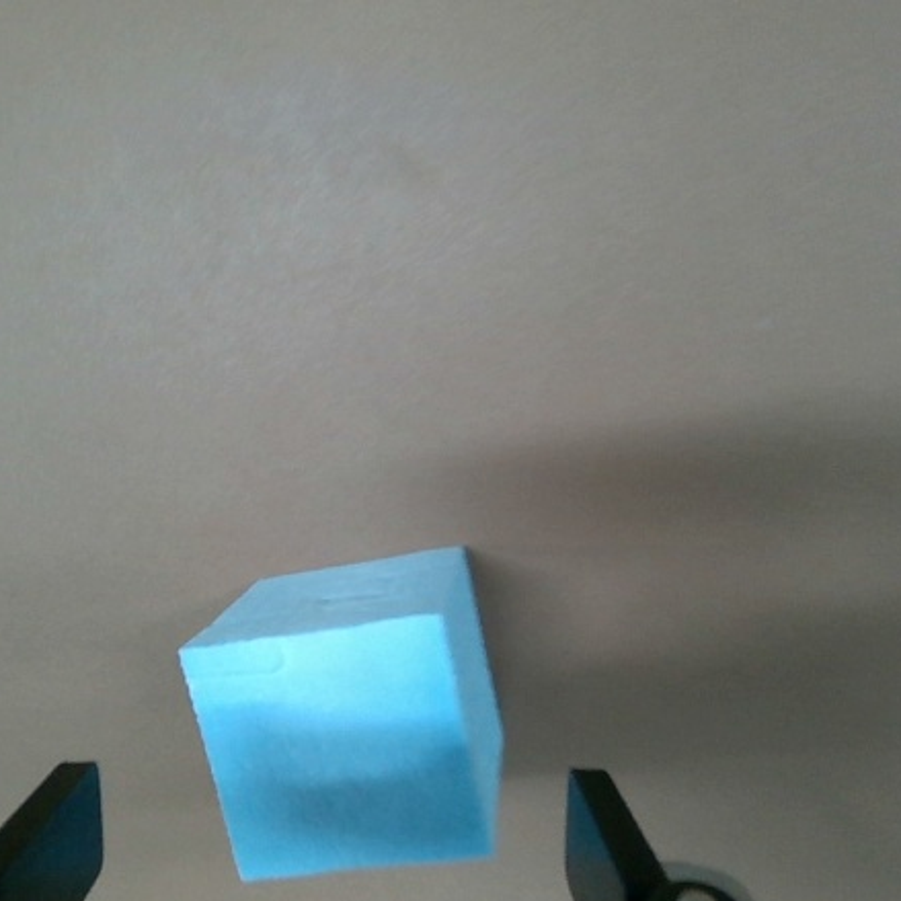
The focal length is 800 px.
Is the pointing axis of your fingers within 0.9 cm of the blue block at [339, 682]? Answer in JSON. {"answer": false}
